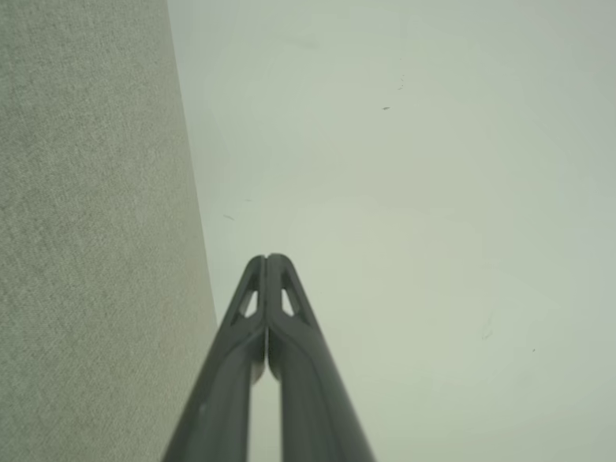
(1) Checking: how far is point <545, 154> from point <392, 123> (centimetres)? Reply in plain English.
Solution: Measured in 3D, the distance from point <545, 154> to point <392, 123> is 21 cm.
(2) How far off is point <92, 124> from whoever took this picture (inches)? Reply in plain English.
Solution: Seen from the camera, point <92, 124> lies at a depth of 9 in.
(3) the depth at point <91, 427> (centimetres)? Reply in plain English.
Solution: The distance between the lens and point <91, 427> is 22 cm.
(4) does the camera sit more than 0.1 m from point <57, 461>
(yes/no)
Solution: yes
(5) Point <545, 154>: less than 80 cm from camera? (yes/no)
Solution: yes
